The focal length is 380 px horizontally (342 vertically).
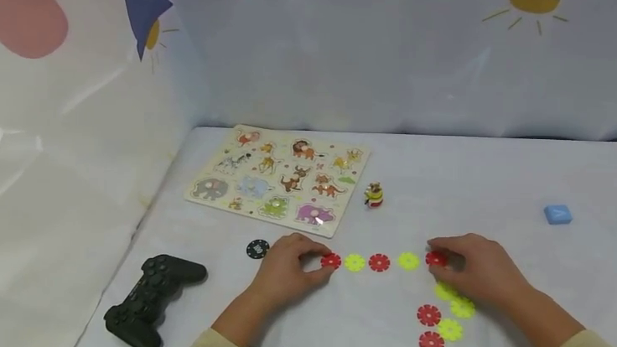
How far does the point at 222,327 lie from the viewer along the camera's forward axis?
18.81 inches

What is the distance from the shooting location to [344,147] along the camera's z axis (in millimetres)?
753

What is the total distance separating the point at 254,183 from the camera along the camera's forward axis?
2.349 feet

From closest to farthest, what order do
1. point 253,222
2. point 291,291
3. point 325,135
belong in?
point 291,291 < point 253,222 < point 325,135

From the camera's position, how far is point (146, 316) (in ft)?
1.727

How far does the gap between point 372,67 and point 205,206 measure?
0.400 metres

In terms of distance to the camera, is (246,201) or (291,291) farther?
(246,201)

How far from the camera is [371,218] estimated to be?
634mm

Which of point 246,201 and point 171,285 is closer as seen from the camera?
point 171,285

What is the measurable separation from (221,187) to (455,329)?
1.539ft

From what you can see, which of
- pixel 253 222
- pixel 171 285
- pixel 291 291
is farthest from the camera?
pixel 253 222

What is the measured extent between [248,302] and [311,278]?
9.9 cm

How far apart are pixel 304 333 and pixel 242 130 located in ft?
1.575

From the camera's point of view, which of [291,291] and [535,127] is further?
[535,127]

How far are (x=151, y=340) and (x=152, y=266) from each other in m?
0.118

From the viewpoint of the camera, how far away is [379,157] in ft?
2.378

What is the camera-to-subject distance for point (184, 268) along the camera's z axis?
587 mm

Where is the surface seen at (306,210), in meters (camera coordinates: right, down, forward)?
(-0.004, 0.073, 0.659)

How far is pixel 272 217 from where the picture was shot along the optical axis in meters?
0.661

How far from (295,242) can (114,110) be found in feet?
1.052

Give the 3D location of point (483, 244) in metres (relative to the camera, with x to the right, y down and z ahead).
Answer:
(0.235, 0.106, 0.502)

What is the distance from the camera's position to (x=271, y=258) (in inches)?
21.34

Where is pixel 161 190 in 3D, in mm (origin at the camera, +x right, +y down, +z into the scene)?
(-281, 38, 739)
